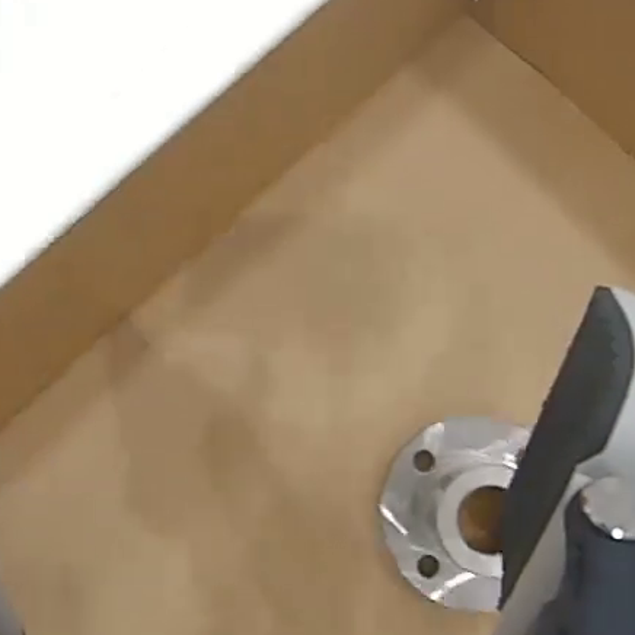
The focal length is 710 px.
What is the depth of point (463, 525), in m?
0.195
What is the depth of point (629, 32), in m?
0.183
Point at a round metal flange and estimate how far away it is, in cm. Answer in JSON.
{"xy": [443, 482], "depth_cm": 19.7}
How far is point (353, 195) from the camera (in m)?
0.218
